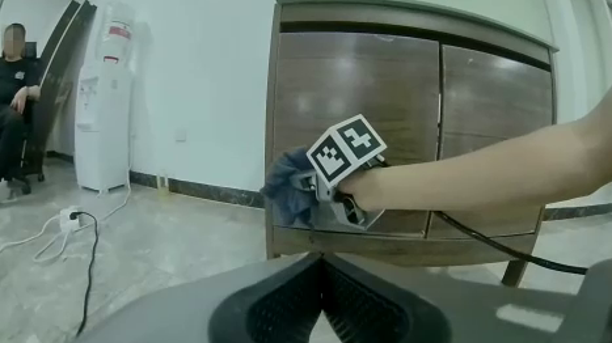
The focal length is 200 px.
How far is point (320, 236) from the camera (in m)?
0.436
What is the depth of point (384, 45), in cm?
37.3
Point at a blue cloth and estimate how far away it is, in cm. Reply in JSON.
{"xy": [292, 203], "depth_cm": 38.5}
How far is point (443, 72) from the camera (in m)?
0.364
